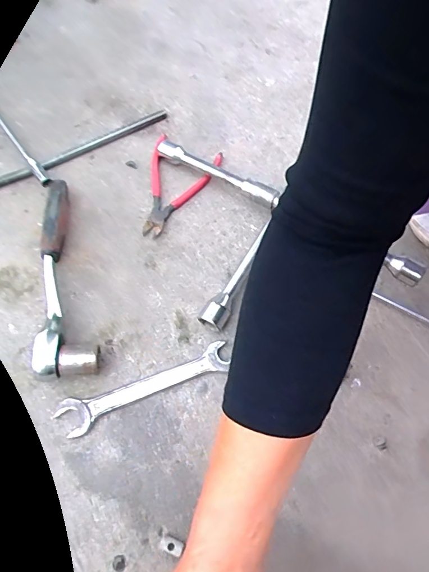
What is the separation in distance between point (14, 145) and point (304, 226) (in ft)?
1.44

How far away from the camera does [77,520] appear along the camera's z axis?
0.39 meters

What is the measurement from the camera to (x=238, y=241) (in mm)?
496

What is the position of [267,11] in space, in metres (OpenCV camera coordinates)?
(0.084, -0.440, 0.651)

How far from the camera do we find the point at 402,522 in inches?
15.33

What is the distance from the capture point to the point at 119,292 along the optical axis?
46.7 cm

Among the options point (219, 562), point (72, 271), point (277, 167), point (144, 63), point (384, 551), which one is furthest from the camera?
point (144, 63)

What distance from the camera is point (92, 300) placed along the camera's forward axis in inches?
18.26

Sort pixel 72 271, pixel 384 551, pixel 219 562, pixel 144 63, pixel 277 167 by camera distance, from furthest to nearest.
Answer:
pixel 144 63
pixel 277 167
pixel 72 271
pixel 384 551
pixel 219 562

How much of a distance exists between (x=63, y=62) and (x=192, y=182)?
277 millimetres

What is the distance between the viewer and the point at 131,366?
43.8 cm

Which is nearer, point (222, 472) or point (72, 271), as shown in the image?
point (222, 472)

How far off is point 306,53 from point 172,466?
0.59m

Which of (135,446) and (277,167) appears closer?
(135,446)

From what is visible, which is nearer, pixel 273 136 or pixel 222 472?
pixel 222 472

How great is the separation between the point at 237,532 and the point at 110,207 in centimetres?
38.2

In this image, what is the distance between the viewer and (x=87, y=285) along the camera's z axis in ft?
1.54

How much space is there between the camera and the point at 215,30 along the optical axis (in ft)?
2.11

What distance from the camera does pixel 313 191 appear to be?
239 mm

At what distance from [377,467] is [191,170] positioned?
0.40 meters

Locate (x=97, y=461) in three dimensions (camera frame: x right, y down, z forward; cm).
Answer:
(-11.6, 17.4, 40.2)

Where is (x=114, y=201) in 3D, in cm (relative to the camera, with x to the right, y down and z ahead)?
(-12.6, -10.5, 50.9)

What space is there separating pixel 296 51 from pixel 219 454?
22.53 inches
